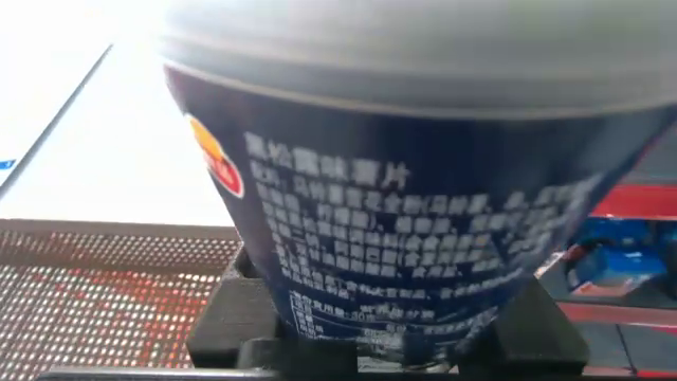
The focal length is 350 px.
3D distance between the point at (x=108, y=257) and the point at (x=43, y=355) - 13.1 cm
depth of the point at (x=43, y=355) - 42.6 cm
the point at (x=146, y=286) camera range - 47.0 cm
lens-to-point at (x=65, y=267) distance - 47.4 cm
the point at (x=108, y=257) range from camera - 45.8 cm
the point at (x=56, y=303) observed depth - 45.7 cm
